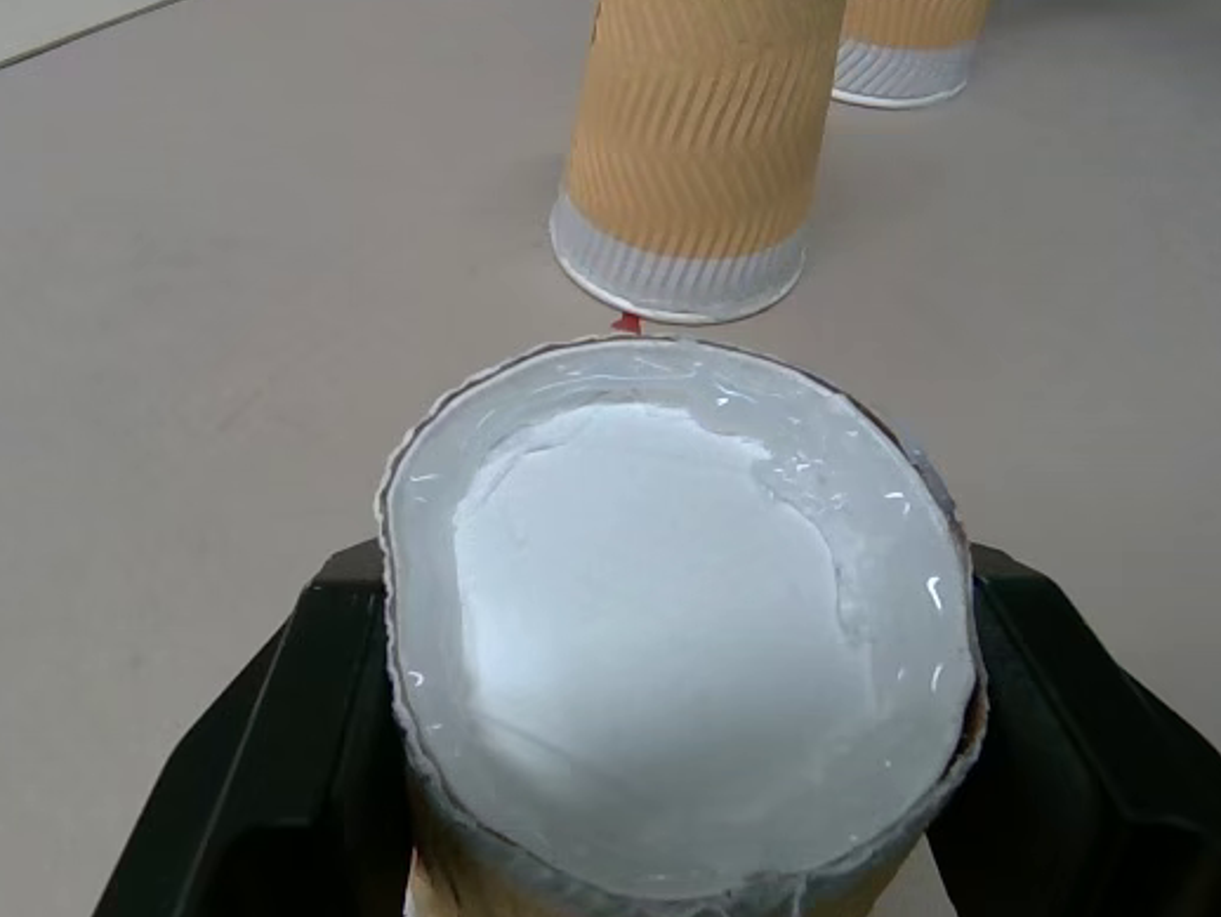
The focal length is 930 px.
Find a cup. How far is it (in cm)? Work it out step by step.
Position in the image: (680, 632)
Edge pixels: (394, 708), (982, 671)
Size in the image = √((982 − 394)² + (708 − 671)²) = 589 px
Physical size ≈ 4.4 cm
Depth = focal length × physical size ÷ size in the image = 930 × 4.4 ÷ 589 = 6.9 cm
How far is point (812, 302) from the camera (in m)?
0.239
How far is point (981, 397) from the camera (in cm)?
22.0
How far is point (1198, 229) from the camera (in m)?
0.268
